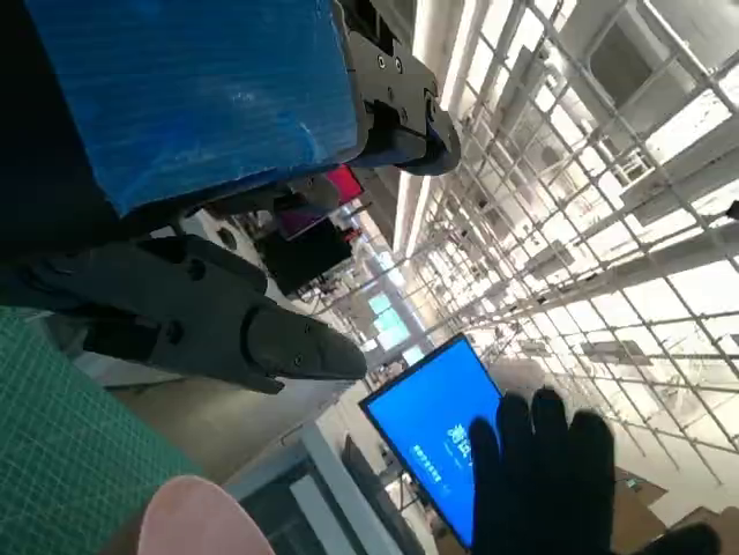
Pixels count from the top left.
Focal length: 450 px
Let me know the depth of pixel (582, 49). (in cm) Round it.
294 cm
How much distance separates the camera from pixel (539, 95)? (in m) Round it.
3.65 m
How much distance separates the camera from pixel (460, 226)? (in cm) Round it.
595 cm
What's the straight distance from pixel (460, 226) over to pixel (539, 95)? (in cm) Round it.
244 cm
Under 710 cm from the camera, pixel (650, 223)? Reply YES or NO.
YES
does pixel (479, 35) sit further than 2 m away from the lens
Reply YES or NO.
YES
